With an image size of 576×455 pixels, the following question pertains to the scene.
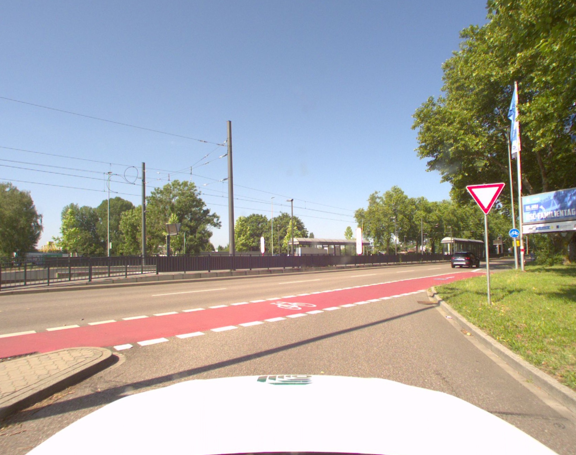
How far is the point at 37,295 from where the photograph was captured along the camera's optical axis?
37.0ft

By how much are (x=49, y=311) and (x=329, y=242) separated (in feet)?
123

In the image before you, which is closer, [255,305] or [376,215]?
[255,305]

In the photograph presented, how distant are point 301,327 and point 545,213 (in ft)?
59.6

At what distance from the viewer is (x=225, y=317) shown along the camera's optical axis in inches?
296

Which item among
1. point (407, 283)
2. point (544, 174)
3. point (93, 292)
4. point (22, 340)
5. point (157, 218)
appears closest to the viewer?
point (22, 340)

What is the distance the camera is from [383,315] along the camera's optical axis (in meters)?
8.07

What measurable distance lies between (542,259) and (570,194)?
40.2 feet

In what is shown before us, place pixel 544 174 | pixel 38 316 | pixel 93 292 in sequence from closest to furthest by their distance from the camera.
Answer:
1. pixel 38 316
2. pixel 93 292
3. pixel 544 174

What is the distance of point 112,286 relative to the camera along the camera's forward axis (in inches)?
523

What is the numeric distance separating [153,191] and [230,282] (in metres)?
51.5

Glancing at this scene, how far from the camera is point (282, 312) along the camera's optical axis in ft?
27.5

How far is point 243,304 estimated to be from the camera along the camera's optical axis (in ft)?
31.2

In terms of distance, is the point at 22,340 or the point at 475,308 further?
the point at 475,308

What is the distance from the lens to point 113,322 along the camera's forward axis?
6.93 m

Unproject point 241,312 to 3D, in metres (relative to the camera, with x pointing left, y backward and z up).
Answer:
(1.16, -8.17, -2.10)

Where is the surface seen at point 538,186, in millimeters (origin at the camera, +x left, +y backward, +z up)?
(-21562, -29686, 3456)

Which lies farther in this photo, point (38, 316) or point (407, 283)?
point (407, 283)

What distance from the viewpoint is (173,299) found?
34.0 feet

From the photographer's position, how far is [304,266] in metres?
23.0

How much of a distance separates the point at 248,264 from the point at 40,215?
5828 centimetres

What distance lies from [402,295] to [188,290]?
7.99m

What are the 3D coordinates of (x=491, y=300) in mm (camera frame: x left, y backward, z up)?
(-5333, -8853, -1910)
